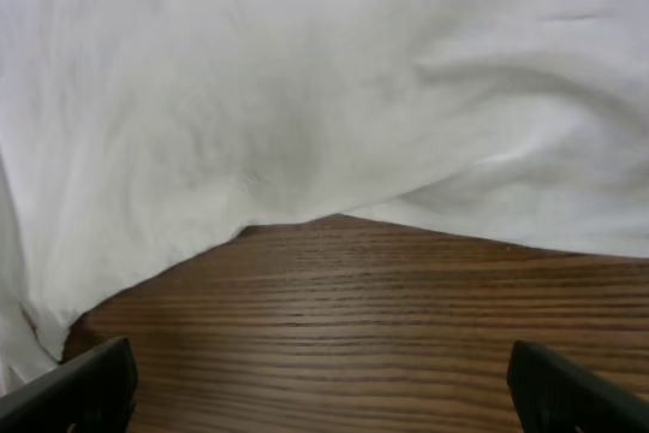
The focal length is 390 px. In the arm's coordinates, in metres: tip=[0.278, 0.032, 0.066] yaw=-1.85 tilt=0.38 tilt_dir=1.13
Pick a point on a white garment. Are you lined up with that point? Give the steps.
White garment: pixel (167, 122)
Going straight down, the gripper lands at: (401, 235)
Error right in the image ≈ -0.118 m
Error up in the image ≈ 0.041 m
Image right, in the arm's axes = (cos(yaw), sin(yaw)) = (cos(-1.85), sin(-1.85)) = (-0.276, -0.961)
Image up, in the arm's axes = (-sin(yaw), cos(yaw)) = (0.961, -0.276)
Move = error right * image right + error up * image up = -0.118 * (-0.276, -0.961) + 0.041 * (0.961, -0.276) = (0.072, 0.102) m
New position = tip + move = (0.278, 0.032) + (0.072, 0.102) = (0.350, 0.134) m
Distance to move = sqrt(0.072^2 + 0.102^2) = 0.125 m
Lined up (within 0.02 m)? 0.125 >= 0.02, so no
